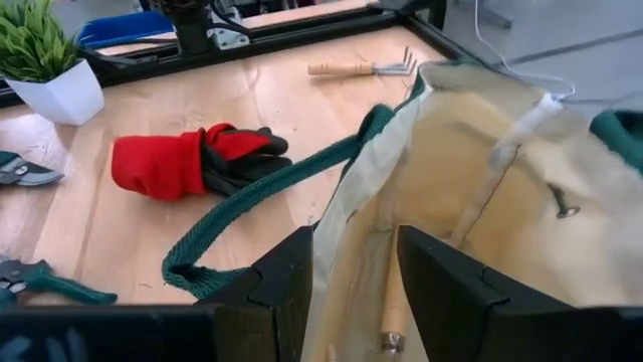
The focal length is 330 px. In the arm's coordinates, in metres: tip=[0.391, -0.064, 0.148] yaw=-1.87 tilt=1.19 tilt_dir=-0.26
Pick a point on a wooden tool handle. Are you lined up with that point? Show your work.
Wooden tool handle: at (391, 312)
Going straight down, the gripper lands: below the image
Gap right in the image ~ 0.024 m
Gap up in the image ~ 0.036 m
Image right, in the arm's axes = (cos(yaw), sin(yaw)) = (cos(-1.87), sin(-1.87)) = (-0.295, -0.956)
Image up, in the arm's axes = (-sin(yaw), cos(yaw)) = (0.956, -0.295)
Move = gap right * image right + gap up * image up = 0.024 * (-0.295, -0.956) + 0.036 * (0.956, -0.295) = (0.027, -0.034) m
Goal = tip + move = (0.391, -0.064) + (0.027, -0.034) = (0.418, -0.098) m
Distance to move = sqrt(0.027**2 + (-0.034)**2) = 0.043 m
Lined up (within 0.02 m)? 0.043 >= 0.02, so no
